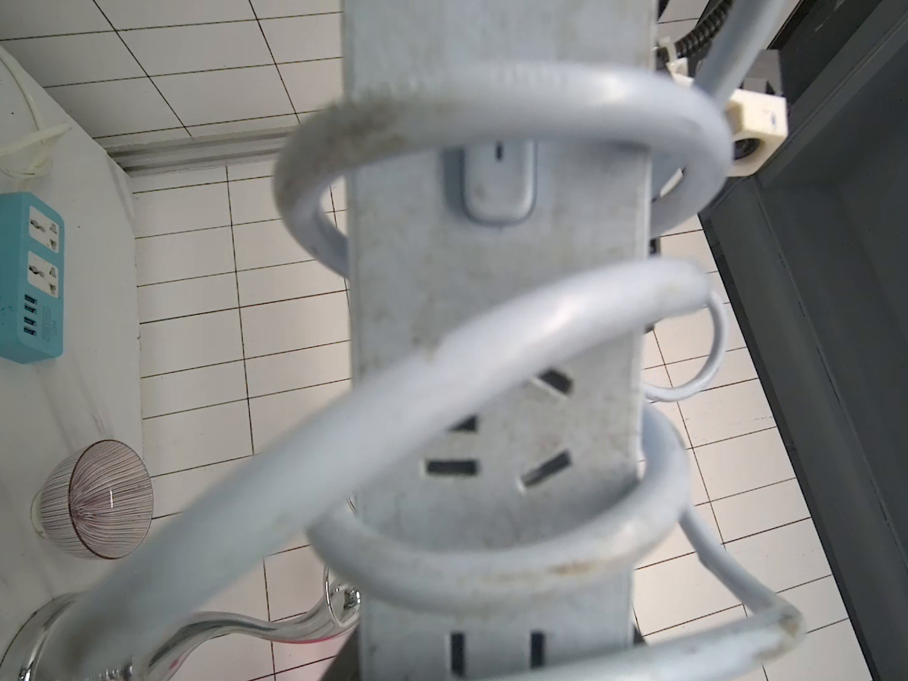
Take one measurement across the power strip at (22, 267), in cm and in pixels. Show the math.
Real size ≈ 16.3 cm
Edge pixels: (21, 362), (24, 192)
Apparent size = √((24 - 21)² + (362 - 192)²) = 170 px
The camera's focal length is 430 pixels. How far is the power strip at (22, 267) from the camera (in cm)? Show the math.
Depth = focal length · real size / apparent size = 430 · 16.3 / 170 = 41.2 cm
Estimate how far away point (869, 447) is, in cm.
197.8
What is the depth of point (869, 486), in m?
1.93
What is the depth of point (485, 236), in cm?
6.7
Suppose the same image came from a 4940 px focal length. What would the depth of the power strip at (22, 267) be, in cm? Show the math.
Depth = focal length · real size / apparent size = 4940 · 16.3 / 170 = 473.7 cm
